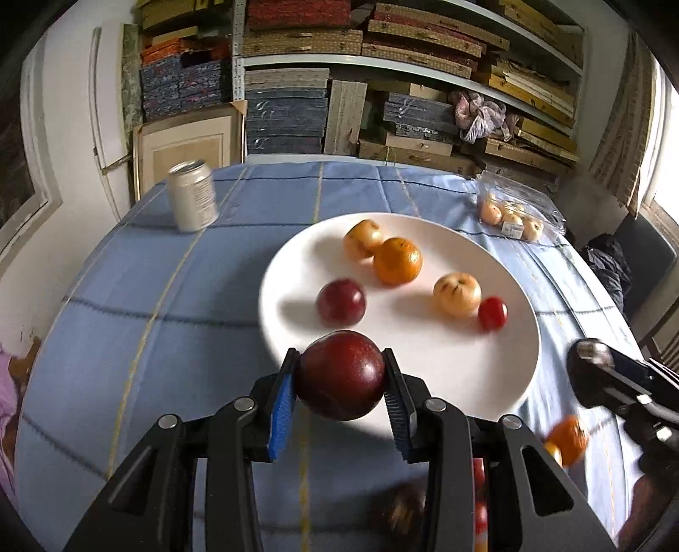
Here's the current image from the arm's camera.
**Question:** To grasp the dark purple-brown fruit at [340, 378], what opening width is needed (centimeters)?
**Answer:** 3.6 centimetres

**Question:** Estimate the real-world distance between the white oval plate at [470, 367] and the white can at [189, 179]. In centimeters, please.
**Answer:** 36.3 centimetres

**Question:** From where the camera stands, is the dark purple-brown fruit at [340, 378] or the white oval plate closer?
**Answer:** the dark purple-brown fruit

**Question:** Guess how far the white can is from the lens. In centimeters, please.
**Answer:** 26.2 centimetres

